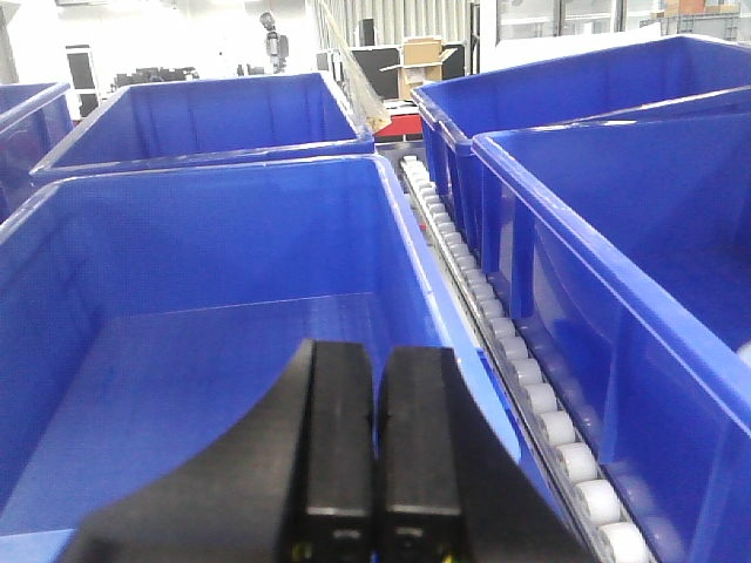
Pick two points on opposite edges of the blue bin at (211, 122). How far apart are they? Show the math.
Actual span ~ 34.7 cm
Edges: (68, 136), (347, 109)
Span in pixels = sqrt((347 - 68)**2 + (136 - 109)**2) = 280 px
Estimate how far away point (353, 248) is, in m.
0.61
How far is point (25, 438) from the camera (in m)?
0.45
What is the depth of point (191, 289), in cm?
61.6
